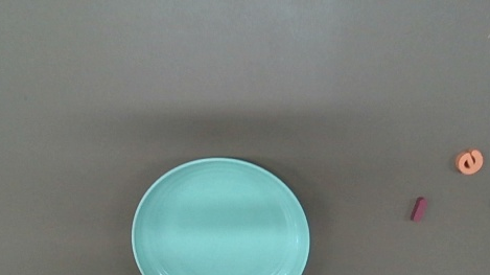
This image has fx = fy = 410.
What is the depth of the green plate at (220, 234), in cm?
45.4
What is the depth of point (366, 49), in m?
0.399
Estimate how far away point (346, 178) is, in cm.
44.4
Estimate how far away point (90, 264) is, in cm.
49.2
